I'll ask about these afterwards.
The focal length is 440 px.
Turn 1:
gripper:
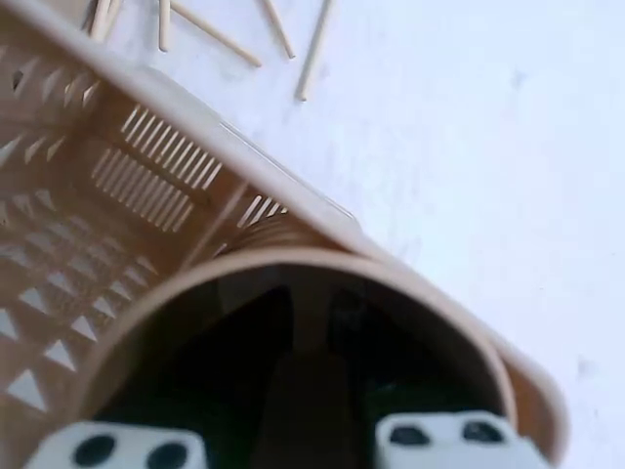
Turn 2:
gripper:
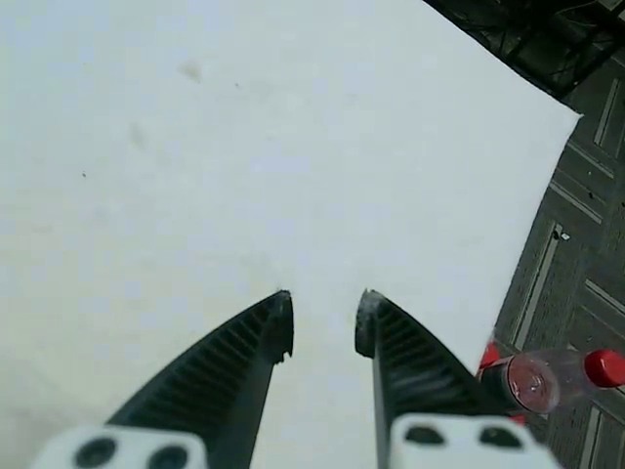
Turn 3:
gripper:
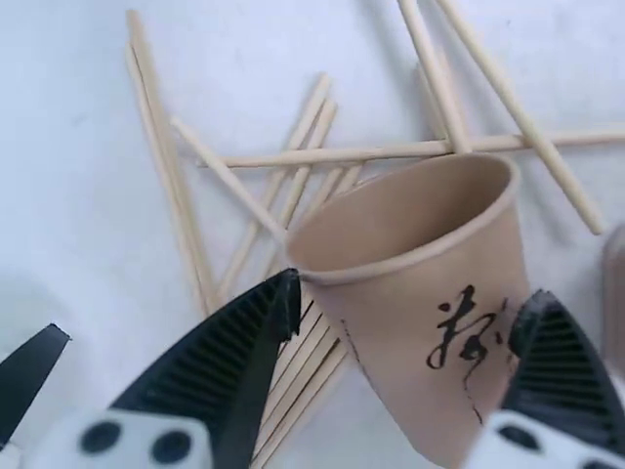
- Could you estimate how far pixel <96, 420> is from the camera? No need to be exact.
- 76 mm
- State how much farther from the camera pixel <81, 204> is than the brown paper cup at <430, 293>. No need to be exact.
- 108 mm
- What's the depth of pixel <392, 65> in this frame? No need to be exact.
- 184 mm
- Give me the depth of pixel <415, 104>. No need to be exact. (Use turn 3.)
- 185 mm
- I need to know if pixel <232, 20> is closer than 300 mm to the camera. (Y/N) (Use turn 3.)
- Y
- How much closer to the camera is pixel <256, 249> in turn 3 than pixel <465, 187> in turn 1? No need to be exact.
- 45 mm
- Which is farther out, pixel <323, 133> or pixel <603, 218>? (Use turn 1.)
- Pixel <603, 218>
